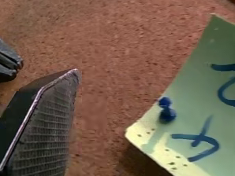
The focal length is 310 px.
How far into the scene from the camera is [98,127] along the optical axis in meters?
0.148

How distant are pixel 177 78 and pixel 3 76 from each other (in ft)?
0.274

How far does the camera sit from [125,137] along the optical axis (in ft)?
0.470

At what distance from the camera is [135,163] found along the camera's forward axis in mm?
136

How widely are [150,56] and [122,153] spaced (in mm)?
53

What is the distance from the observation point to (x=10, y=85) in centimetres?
17.1

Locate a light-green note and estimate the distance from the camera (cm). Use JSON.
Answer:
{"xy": [221, 112], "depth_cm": 13.6}

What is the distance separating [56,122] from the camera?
0.084m

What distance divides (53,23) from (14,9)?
0.103 feet

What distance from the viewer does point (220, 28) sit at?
13.5cm

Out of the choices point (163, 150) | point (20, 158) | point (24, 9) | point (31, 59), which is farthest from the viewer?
point (24, 9)

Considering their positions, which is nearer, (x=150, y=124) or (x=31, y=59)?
(x=150, y=124)

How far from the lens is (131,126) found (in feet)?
0.467

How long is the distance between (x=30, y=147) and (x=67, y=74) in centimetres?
3.1

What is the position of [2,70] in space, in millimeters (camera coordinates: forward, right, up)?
(153, -54, 8)

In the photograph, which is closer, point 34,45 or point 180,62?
point 180,62

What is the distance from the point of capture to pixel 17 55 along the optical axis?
163 mm

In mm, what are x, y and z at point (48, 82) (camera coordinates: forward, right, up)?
(86, -18, 2)
